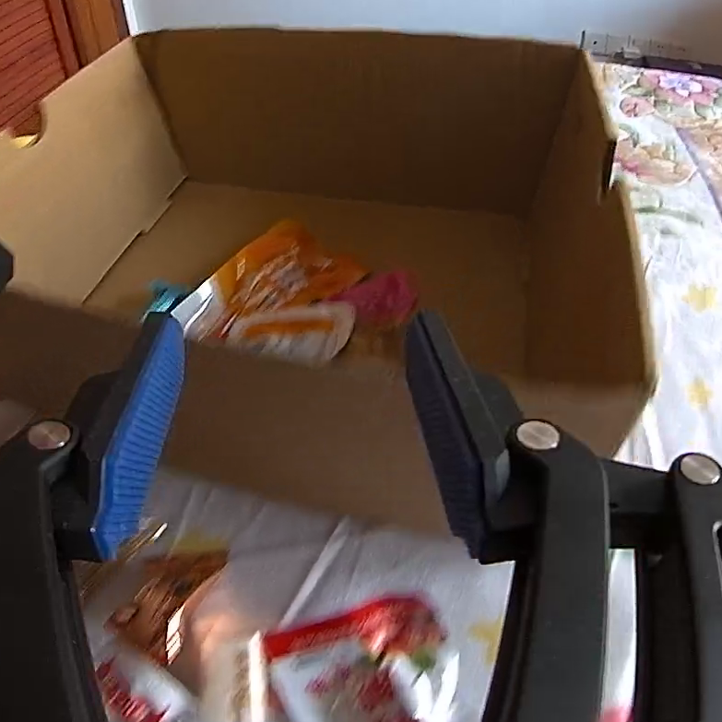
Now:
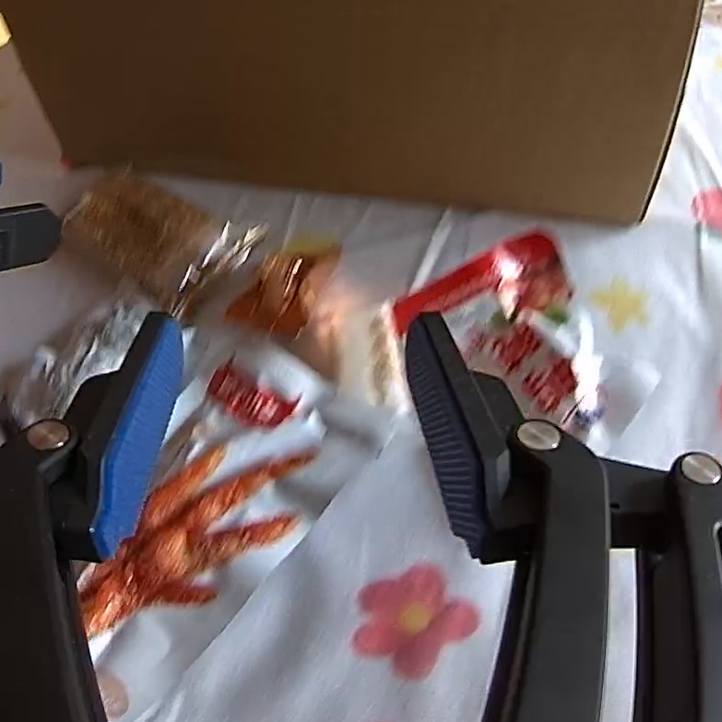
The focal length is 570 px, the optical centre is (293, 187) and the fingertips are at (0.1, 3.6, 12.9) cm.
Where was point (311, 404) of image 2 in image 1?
[175, 717]
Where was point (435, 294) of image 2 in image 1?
[303, 632]
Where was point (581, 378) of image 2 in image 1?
out of view
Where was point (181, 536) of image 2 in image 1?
out of view
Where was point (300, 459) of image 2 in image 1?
out of view
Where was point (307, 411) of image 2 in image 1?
out of view
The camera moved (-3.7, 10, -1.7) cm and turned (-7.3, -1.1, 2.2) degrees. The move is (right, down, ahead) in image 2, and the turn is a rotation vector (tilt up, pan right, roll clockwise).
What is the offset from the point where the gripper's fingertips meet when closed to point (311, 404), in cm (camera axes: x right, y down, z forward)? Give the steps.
In image 1: (175, 717)
Lens distortion: too large to triangulate
Depth ≈ 17.0 cm
Right of the camera ≈ 0.6 cm
Down from the camera ≈ 6.8 cm
Offset = (right, down, depth) − fingertips = (0.6, 6.8, 17.0) − (0.1, 3.6, 12.9) = (0.5, 3.2, 4.1) cm
Would the fingertips close on that exact spot? no
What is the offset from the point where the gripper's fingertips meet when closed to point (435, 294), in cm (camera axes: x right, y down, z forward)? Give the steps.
In image 1: (303, 632)
Lens distortion: too large to triangulate
Depth ≈ 19.1 cm
Right of the camera ≈ 4.9 cm
Down from the camera ≈ 3.7 cm
Offset = (right, down, depth) − fingertips = (4.9, 3.7, 19.1) − (0.1, 3.6, 12.9) = (4.8, 0.1, 6.2) cm
Would the fingertips close on that exact spot? no
